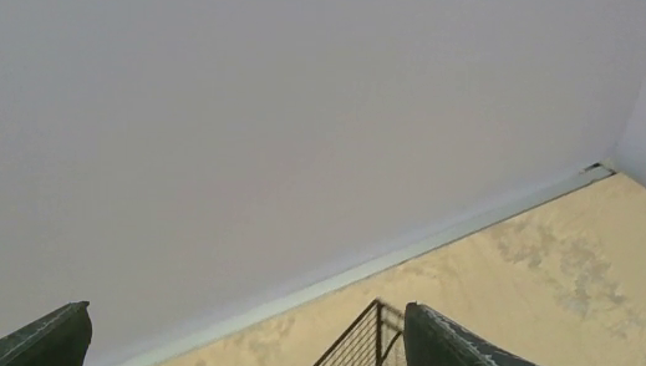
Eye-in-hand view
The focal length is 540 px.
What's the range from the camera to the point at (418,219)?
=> Roughly 73 cm.
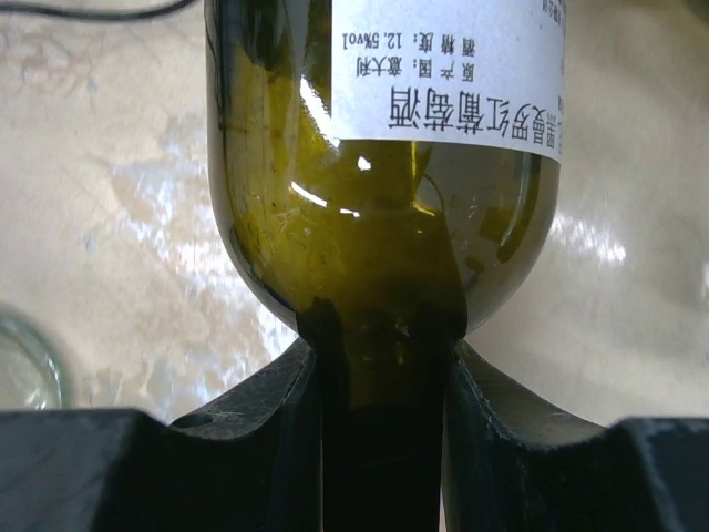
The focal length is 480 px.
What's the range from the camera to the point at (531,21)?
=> Roughly 9 cm.
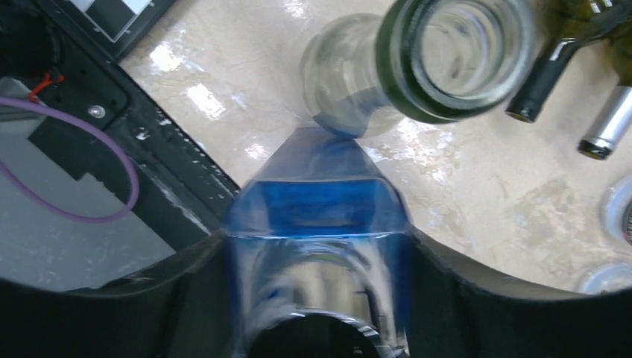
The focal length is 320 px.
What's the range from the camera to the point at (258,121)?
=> Roughly 36 cm.
